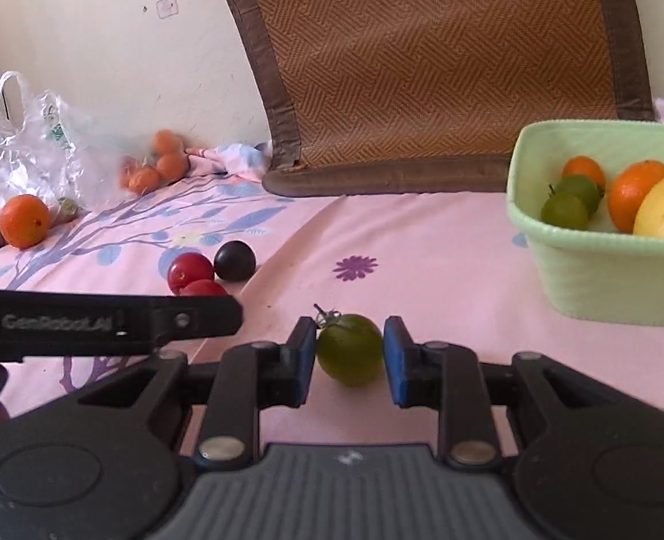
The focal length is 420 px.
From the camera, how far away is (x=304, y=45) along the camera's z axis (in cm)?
38.6

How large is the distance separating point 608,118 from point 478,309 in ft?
0.841

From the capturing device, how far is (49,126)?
46.9cm

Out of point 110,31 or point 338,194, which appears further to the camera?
point 110,31

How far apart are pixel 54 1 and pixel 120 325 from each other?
2.168ft

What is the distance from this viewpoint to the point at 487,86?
0.342 meters

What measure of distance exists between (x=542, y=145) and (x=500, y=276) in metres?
0.111

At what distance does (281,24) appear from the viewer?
382 millimetres

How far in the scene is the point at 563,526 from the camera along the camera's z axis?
39 millimetres

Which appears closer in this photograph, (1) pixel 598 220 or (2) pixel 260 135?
(1) pixel 598 220

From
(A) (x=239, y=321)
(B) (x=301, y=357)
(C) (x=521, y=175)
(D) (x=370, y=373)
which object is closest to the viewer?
(B) (x=301, y=357)

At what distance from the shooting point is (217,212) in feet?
1.245

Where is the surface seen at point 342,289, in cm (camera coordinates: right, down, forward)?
(0.6, 1.1, 23.6)

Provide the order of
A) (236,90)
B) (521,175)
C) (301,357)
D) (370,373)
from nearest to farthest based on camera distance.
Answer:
1. (301,357)
2. (370,373)
3. (521,175)
4. (236,90)

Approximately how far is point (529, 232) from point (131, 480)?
15.4 cm

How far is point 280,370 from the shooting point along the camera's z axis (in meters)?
0.102

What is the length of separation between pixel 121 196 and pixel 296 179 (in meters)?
0.244

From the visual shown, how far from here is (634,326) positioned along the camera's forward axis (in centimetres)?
15.6

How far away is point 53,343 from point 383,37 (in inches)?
14.28

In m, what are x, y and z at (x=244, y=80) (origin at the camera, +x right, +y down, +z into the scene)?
(-0.103, -0.217, 0.449)

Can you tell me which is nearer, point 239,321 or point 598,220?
point 239,321

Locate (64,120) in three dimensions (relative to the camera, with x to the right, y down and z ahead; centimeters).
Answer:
(-35.6, -18.6, 45.4)

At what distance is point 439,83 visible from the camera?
1.171ft
